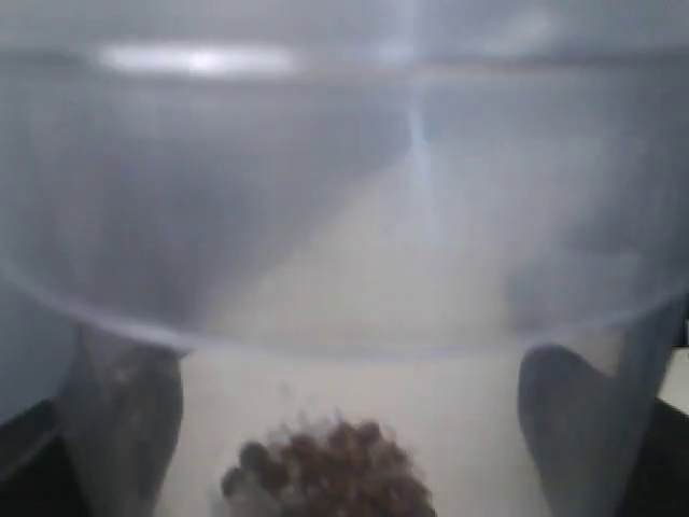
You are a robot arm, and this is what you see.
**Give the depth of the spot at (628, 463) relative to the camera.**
It's about 3.0 inches away.

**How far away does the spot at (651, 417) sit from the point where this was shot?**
Roughly 3.3 inches from the viewpoint.

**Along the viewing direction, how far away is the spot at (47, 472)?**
I'd say 2.7 inches.

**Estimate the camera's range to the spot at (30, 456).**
That's 2.8 inches.

